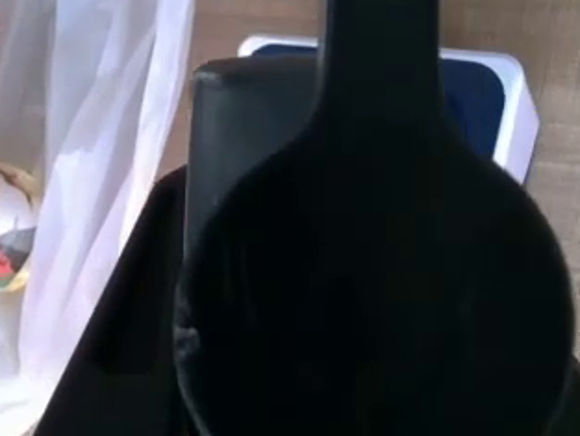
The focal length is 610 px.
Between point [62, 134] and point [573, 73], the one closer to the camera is point [573, 73].
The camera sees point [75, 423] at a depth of 72 mm.
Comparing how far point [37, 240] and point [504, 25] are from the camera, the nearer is point [504, 25].
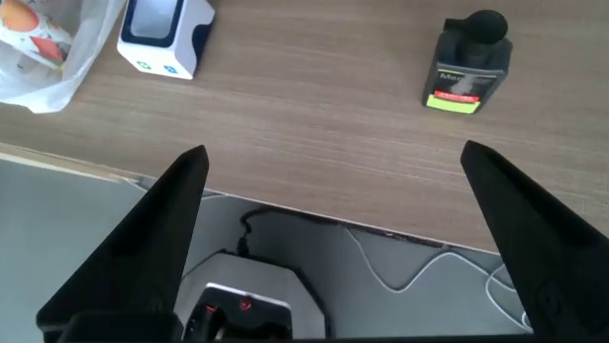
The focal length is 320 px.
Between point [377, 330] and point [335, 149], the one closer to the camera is point [335, 149].
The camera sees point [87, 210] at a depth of 1313 mm.
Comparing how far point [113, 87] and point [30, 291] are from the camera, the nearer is point [113, 87].
